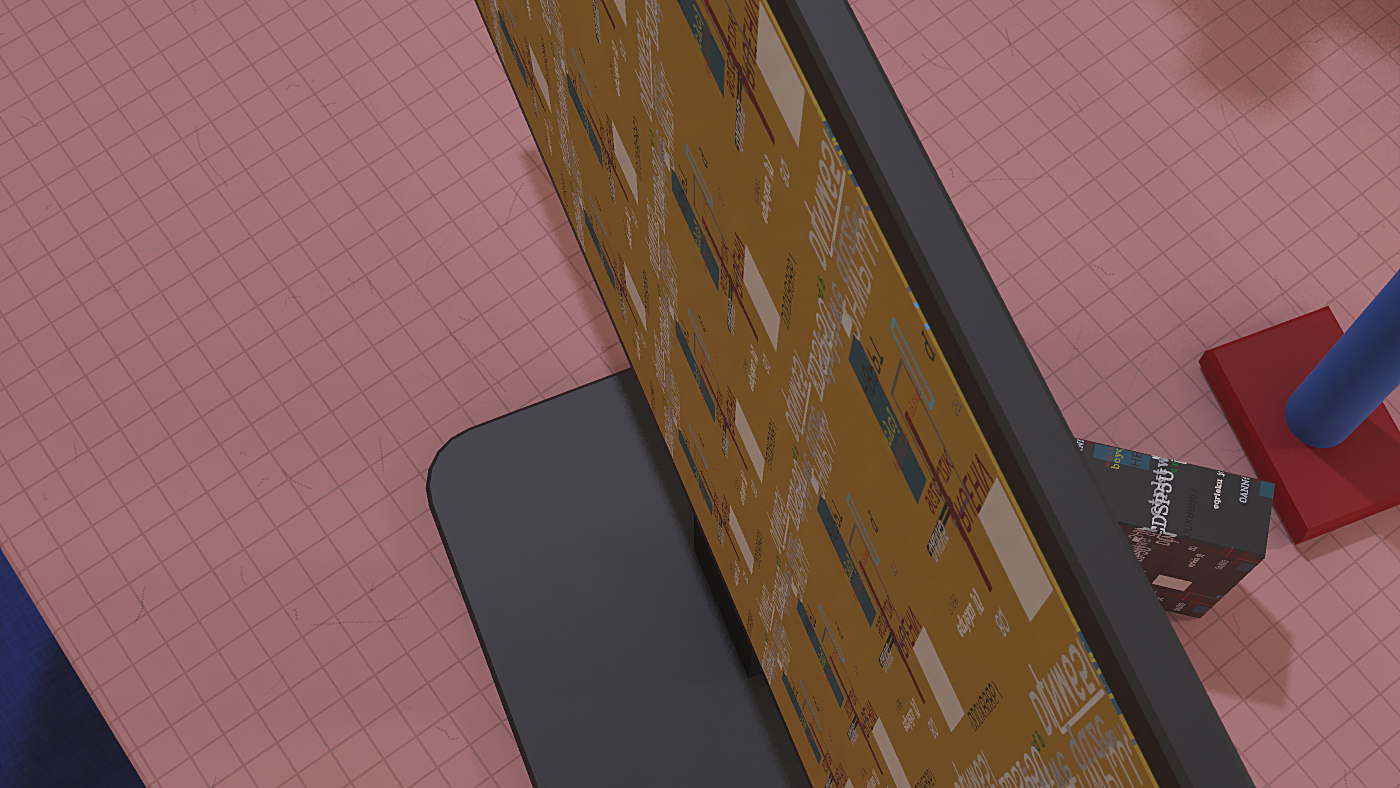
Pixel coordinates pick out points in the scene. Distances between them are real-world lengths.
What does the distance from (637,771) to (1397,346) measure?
0.312m

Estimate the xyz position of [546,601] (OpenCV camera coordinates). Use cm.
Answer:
(-6.0, 8.0, 68.2)

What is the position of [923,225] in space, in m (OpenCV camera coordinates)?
(0.029, -0.022, 0.229)

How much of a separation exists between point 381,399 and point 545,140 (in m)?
0.188

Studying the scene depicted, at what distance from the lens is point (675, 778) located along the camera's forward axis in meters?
0.657

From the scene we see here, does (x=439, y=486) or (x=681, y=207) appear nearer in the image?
(x=681, y=207)

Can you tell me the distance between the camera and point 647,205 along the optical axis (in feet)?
1.382

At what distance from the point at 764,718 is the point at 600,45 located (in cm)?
33.5

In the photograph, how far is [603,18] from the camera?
0.385 m

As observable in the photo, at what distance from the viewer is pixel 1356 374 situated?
0.637m

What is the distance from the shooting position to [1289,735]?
67.3cm

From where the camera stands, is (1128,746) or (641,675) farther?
(641,675)

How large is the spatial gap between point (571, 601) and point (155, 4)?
34.1 cm

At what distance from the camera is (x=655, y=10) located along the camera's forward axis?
328 millimetres

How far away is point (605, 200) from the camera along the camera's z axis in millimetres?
490

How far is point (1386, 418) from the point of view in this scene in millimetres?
703

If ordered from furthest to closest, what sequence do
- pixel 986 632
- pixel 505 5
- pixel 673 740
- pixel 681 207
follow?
pixel 673 740, pixel 505 5, pixel 681 207, pixel 986 632

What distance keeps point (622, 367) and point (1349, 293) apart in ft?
1.011

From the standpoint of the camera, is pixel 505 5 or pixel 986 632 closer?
pixel 986 632

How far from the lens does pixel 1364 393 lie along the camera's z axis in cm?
64.5

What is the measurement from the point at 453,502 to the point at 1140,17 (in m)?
0.377

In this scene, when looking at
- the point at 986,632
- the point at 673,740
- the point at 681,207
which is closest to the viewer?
the point at 986,632

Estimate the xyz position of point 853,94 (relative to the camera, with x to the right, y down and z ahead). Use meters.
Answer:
(0.021, -0.040, 0.236)
